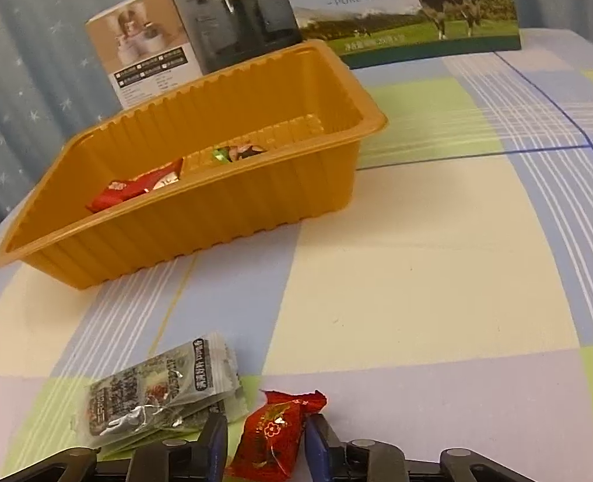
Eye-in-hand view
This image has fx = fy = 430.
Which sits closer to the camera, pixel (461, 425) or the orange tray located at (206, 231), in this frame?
pixel (461, 425)
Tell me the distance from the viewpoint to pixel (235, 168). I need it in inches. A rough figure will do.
9
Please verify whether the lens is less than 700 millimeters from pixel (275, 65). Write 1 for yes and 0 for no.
1
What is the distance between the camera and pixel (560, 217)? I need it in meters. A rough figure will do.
0.22
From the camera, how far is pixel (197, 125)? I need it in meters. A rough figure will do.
0.41
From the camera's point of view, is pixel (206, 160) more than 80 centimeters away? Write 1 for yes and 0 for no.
0
